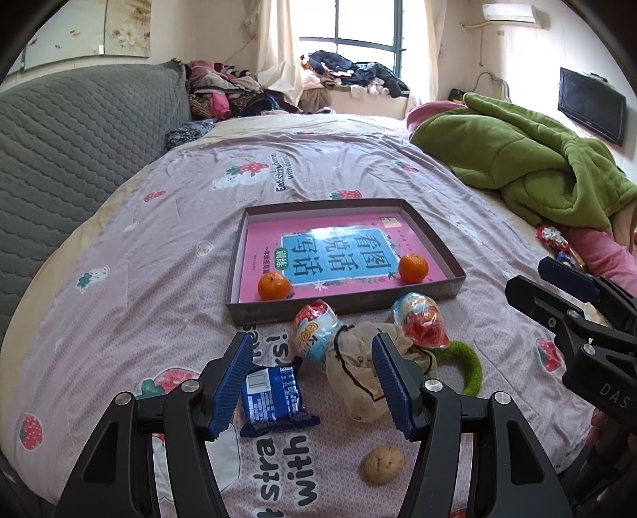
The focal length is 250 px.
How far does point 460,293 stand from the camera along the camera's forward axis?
0.993 feet

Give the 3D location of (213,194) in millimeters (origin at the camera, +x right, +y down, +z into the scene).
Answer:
(-229, -178, 505)

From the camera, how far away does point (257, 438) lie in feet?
0.59

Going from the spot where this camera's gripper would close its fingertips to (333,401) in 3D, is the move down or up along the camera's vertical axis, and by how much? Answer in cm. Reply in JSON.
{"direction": "down", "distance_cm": 8.3}

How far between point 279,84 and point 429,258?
2.33 metres

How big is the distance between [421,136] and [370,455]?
944 mm

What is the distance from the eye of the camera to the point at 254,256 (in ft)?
1.18

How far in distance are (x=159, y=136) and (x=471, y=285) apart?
4.633 feet

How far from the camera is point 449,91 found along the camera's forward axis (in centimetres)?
210.8

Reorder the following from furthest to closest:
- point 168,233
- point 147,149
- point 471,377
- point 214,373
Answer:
point 147,149, point 168,233, point 471,377, point 214,373

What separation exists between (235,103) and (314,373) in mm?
1980

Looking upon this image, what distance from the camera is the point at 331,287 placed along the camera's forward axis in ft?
1.02

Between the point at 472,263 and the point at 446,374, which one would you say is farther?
the point at 472,263

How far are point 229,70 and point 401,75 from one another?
2.33 metres

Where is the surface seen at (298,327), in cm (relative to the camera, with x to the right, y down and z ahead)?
(-1.4, 4.8, 21.7)

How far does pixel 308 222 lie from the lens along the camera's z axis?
42.5cm

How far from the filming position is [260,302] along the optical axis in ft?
0.83

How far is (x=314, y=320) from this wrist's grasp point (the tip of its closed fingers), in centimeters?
8.3

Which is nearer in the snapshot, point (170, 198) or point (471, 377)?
point (471, 377)

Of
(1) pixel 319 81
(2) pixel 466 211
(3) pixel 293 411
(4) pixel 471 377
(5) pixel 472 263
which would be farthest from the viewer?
(1) pixel 319 81

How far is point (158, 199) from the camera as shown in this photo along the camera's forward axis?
1.651ft

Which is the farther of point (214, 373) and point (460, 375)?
point (460, 375)

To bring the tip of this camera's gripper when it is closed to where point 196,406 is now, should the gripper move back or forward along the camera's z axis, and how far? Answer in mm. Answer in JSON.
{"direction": "back", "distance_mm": 63}

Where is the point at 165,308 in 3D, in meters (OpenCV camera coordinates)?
(-0.198, 0.047, 0.280)

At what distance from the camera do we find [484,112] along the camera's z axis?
56.6 cm

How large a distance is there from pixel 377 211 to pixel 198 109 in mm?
1672

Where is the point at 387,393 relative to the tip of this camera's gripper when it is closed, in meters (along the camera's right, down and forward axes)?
(0.030, 0.015, -0.040)
